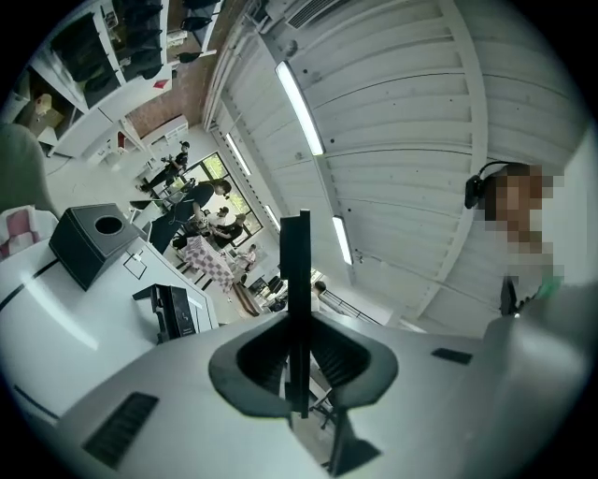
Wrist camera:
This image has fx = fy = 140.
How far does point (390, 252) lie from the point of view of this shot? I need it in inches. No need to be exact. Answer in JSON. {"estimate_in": 92}
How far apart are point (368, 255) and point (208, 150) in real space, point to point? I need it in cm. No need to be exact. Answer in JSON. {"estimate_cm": 571}
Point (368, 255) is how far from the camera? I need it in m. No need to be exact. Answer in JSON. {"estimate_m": 2.86}
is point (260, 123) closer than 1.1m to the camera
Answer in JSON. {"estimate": false}
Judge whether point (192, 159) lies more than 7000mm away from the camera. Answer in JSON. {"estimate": false}
